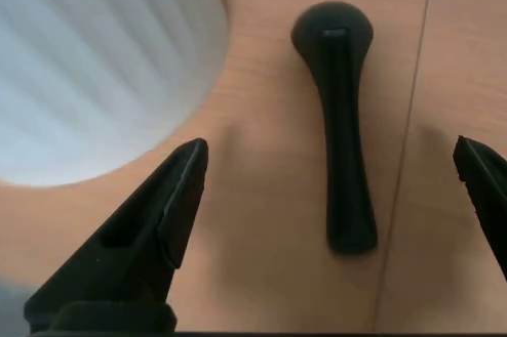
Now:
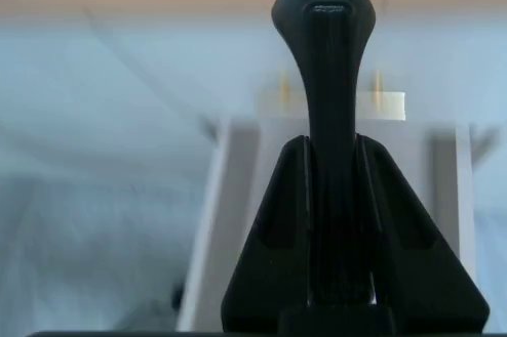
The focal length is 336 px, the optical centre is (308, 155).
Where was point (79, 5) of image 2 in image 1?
out of view
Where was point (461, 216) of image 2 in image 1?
out of view
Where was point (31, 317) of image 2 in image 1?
out of view
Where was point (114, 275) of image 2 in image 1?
out of view
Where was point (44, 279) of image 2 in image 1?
out of view
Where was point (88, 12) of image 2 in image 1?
out of view
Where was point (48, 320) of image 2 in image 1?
out of view
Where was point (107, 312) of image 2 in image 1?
out of view
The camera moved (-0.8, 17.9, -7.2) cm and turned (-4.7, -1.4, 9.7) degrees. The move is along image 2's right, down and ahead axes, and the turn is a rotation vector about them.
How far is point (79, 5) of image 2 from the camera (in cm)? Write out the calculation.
Match in image 1: out of view, so can't triangulate
Depth by eye ~ 26.2 cm
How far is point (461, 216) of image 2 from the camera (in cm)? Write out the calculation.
Match in image 1: out of view, so can't triangulate
Depth by eye ~ 42.3 cm
